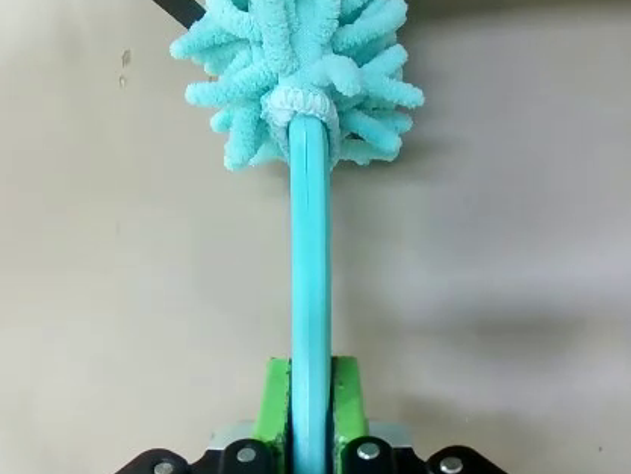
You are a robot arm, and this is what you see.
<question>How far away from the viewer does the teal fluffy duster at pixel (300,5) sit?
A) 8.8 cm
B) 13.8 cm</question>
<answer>B) 13.8 cm</answer>
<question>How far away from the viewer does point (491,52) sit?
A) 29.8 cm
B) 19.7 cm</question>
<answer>B) 19.7 cm</answer>
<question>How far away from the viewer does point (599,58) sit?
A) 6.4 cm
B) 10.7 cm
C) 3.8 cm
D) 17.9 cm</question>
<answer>D) 17.9 cm</answer>
